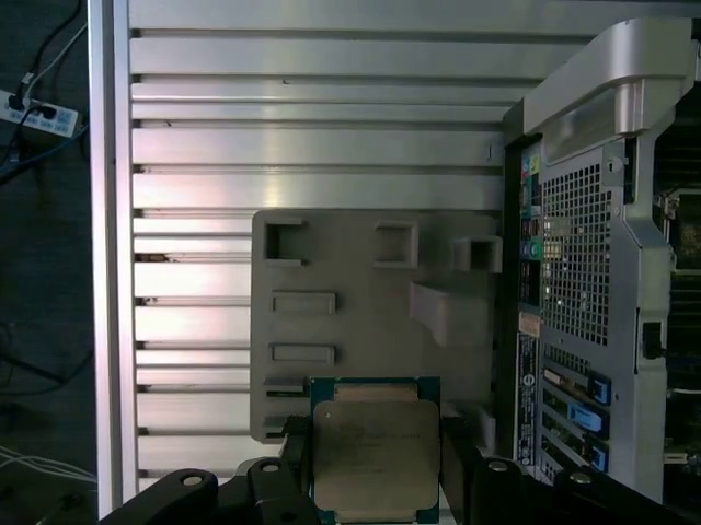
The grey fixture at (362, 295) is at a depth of 38.5 cm.
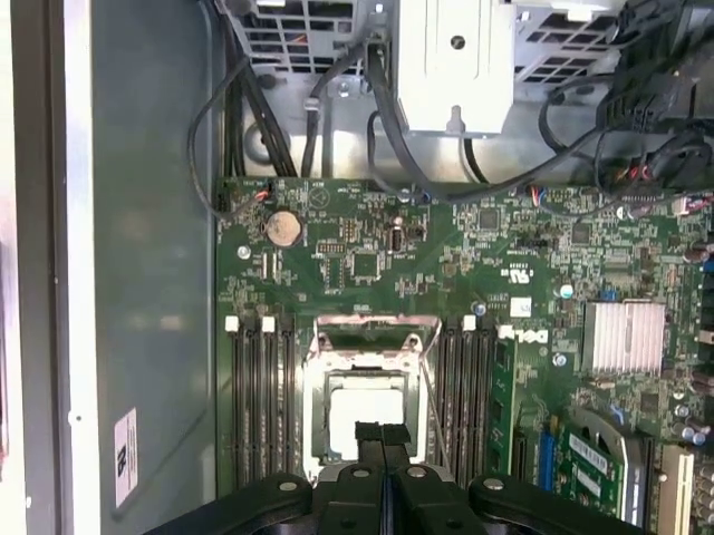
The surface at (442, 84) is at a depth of 18.1 cm.
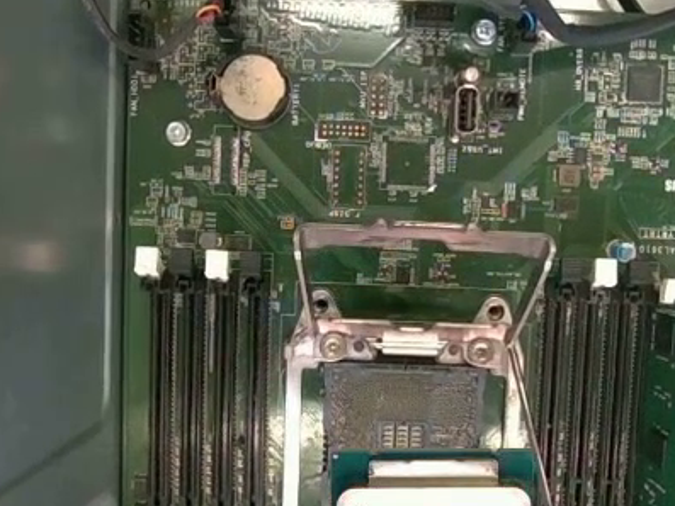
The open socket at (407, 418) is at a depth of 21.2 cm.
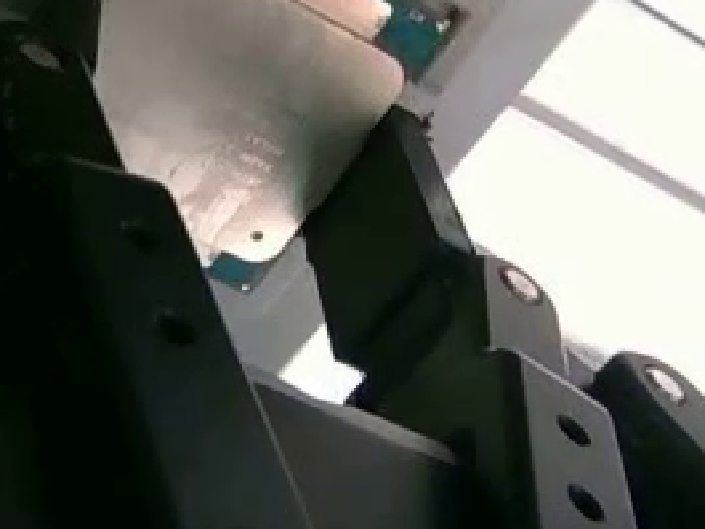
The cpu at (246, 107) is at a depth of 14.0 cm.
